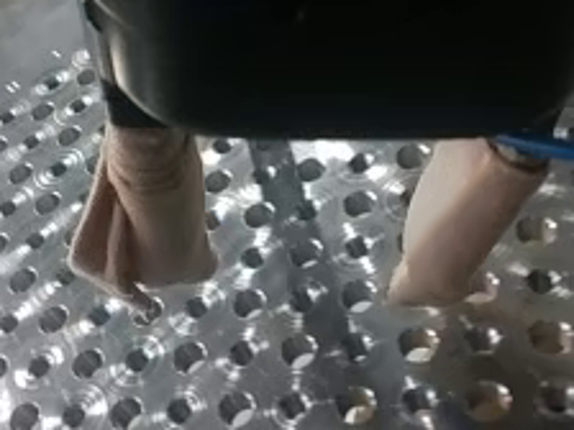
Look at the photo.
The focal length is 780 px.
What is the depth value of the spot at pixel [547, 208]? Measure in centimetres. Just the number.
19
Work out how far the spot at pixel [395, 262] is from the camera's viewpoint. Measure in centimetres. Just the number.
19
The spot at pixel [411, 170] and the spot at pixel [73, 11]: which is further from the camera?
spot at pixel [73, 11]
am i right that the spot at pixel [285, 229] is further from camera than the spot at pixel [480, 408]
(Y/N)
Y
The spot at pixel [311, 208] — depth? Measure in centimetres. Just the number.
21
